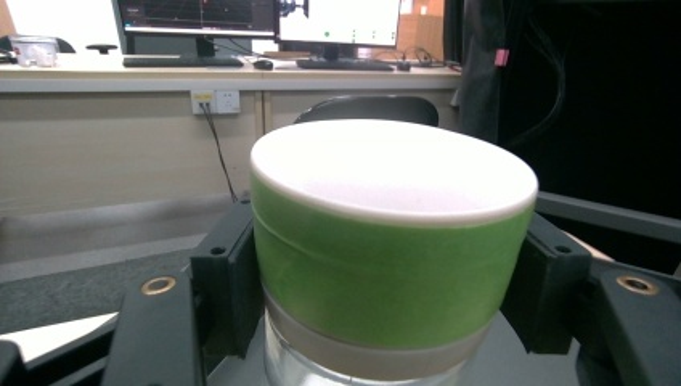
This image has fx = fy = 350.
[request] Measure the straight-line distance from the surface at (424,119) to the surface at (222,78).
[reply] 80cm.
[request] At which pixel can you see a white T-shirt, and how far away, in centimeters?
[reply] Not visible.
[request] Locate the green-lidded jar with one point.
[reply] (394,242)
